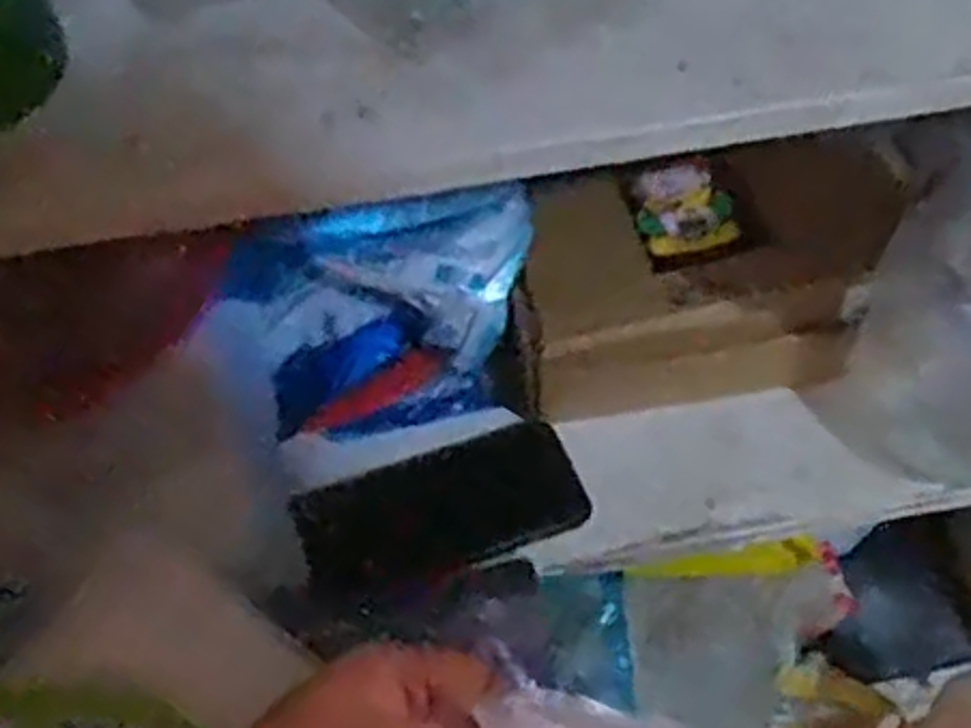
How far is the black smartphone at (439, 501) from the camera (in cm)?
73.4
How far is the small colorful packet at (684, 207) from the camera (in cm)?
74.6
